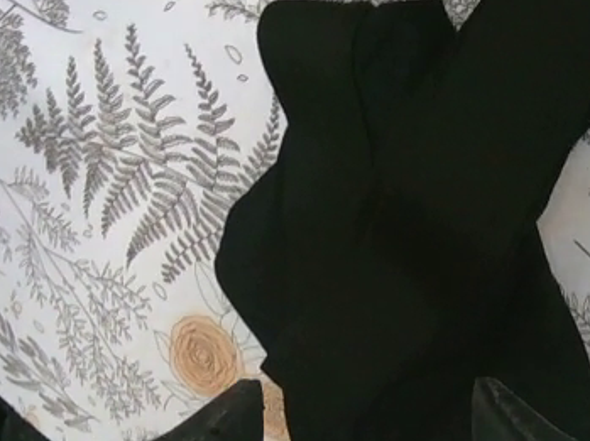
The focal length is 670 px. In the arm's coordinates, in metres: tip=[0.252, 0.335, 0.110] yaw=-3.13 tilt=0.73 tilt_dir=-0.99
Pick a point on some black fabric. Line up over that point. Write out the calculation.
Black fabric: at (384, 267)
Where the gripper would land: (455, 325)
Gap right in the image ≈ -0.024 m
Gap up in the image ≈ 0.015 m
Image right, in the arm's axes = (cos(yaw), sin(yaw)) = (cos(-3.13), sin(-3.13)) = (-1.000, -0.012)
Image up, in the arm's axes = (-sin(yaw), cos(yaw)) = (0.012, -1.000)
Move = gap right · image right + gap up · image up = -0.024 · (-1.000, -0.012) + 0.015 · (0.012, -1.000) = (0.024, -0.015) m
Target = tip + move = (0.252, 0.335) + (0.024, -0.015) = (0.276, 0.320) m
Distance to move = √(0.024² + (-0.015)²) = 0.028 m
Lined up already (within 0.02 m)? 0.028 ≥ 0.02, so no
